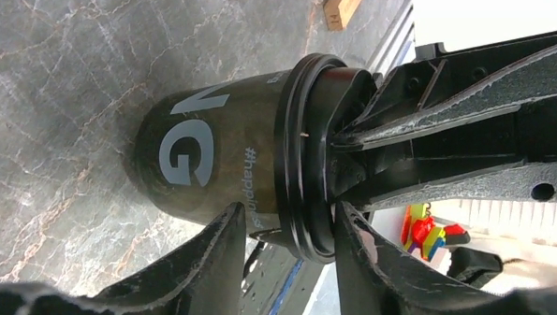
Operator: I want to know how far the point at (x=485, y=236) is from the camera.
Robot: 41.0 inches.
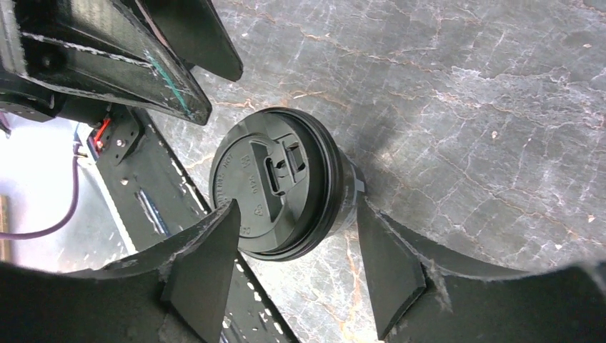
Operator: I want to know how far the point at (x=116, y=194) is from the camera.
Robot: 16.2 inches.
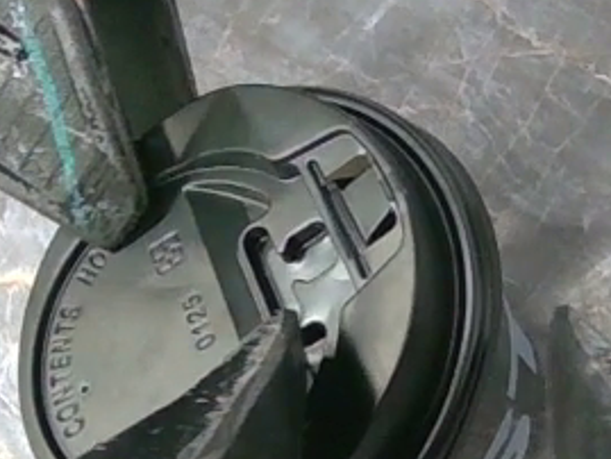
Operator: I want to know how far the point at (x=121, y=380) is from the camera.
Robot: 6.7 inches.
